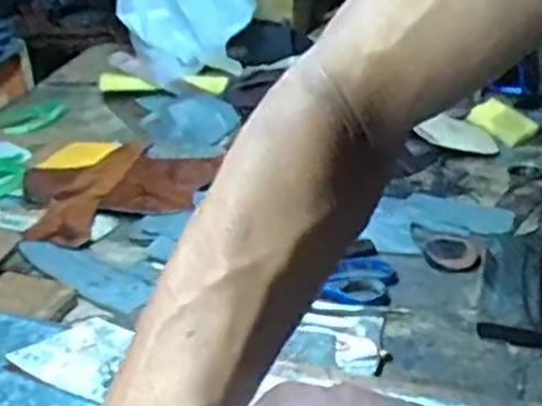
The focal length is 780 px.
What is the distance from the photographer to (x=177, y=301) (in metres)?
0.328

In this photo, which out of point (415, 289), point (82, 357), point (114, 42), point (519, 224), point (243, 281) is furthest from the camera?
point (114, 42)

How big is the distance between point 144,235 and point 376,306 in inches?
10.88

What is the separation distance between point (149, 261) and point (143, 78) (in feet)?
1.566

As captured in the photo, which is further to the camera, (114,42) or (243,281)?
(114,42)

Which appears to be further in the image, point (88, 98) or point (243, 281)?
point (88, 98)

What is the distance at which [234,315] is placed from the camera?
32.4 centimetres

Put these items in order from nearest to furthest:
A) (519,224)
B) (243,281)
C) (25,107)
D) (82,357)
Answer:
(243,281), (82,357), (519,224), (25,107)

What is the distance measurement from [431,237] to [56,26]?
101.2 centimetres

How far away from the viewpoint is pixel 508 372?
1.937 feet

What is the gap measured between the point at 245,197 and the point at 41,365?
0.337 metres

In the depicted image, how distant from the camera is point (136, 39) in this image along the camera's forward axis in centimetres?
120.1

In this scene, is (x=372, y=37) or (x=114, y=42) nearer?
(x=372, y=37)

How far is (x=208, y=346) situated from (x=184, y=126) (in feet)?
2.679

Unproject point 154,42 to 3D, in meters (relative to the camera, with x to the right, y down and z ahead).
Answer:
(-0.179, -0.247, 1.210)

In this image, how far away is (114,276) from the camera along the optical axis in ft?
2.515

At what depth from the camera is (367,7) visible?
1.133 feet

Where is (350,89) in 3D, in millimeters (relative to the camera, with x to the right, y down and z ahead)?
(35, -50, 339)

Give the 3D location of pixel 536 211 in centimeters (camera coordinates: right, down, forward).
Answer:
(29.5, 1.0, 84.8)

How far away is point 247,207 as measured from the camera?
34.0 centimetres

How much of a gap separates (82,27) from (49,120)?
0.459m

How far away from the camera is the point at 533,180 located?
929 mm

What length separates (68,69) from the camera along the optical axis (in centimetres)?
133.1
